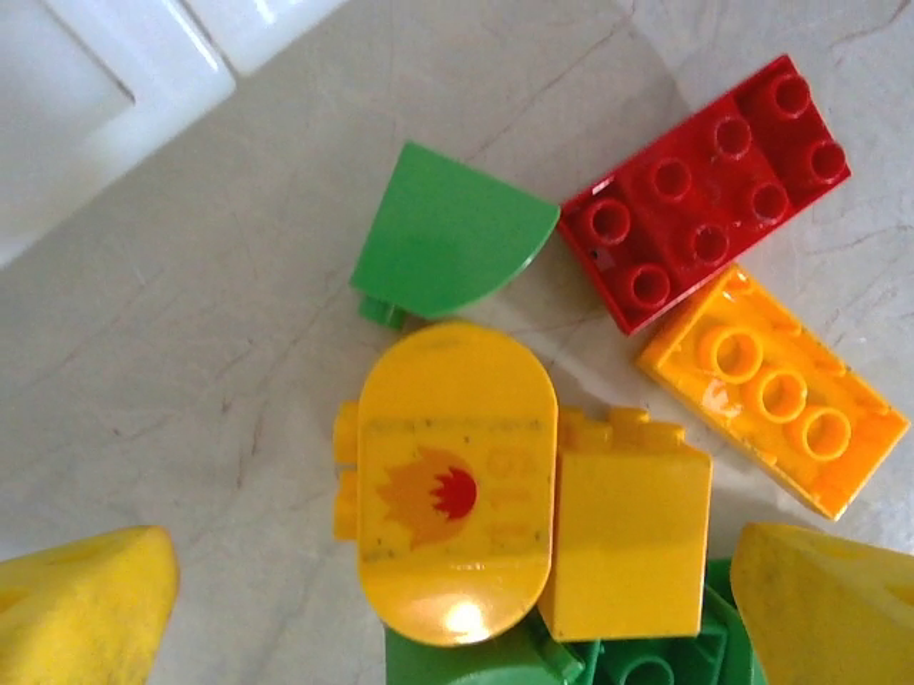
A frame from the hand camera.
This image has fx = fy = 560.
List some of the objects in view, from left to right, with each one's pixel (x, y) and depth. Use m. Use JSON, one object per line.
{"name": "white plastic object", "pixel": [89, 89], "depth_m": 0.088}
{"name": "green curved toy block", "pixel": [446, 234], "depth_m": 0.102}
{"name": "yellow rounded toy block", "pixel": [450, 438], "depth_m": 0.106}
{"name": "yellow toy block", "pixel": [633, 497], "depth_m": 0.112}
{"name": "red toy brick", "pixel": [674, 214], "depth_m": 0.119}
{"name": "yellow toy block", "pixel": [733, 354], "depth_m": 0.134}
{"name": "green toy brick", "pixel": [740, 665], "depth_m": 0.120}

